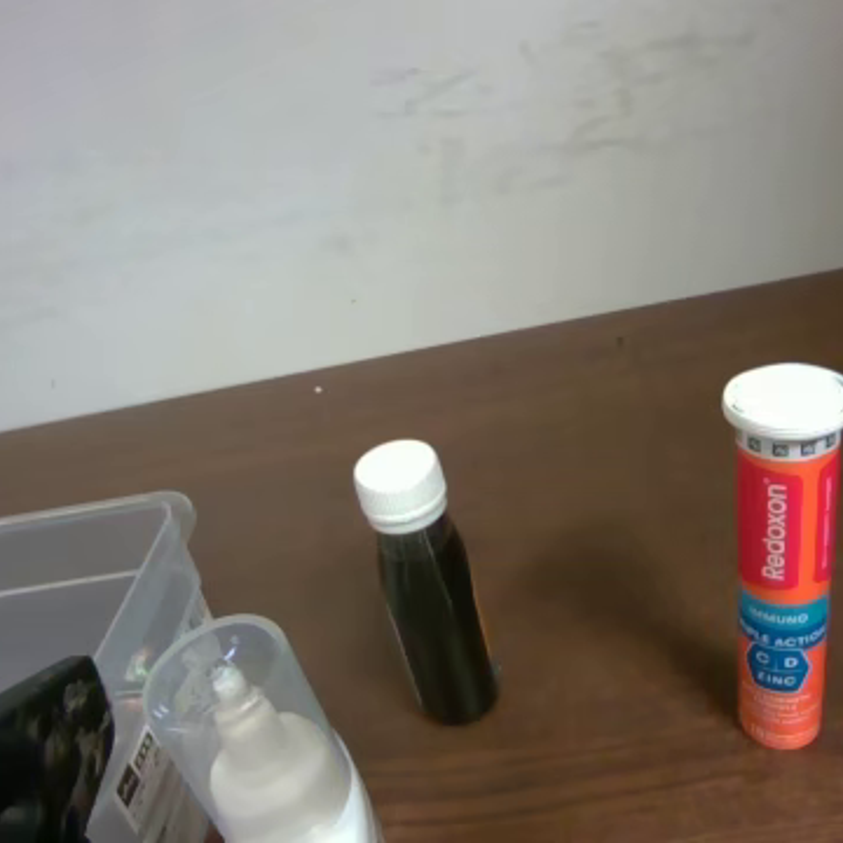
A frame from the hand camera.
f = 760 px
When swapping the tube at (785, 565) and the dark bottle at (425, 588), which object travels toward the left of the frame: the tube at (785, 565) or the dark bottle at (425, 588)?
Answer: the tube
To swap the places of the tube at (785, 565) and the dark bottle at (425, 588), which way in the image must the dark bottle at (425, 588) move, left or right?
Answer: right
